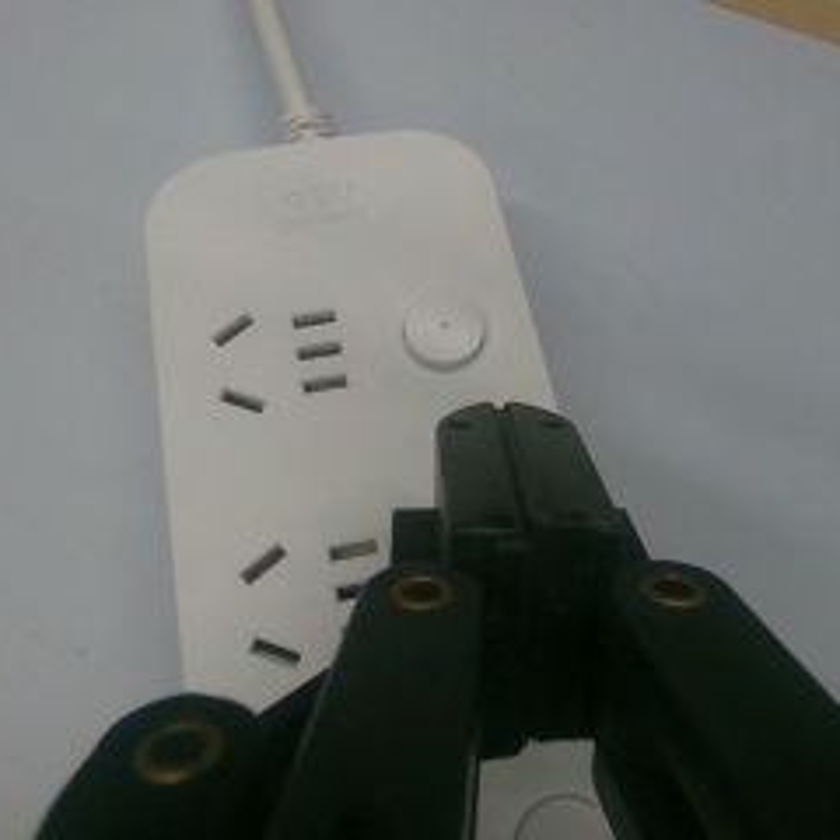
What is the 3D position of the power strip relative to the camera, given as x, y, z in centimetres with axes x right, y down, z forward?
[-1.1, -0.4, 13.0]
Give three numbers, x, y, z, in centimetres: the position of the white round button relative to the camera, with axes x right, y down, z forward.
[0.5, -1.5, 13.4]
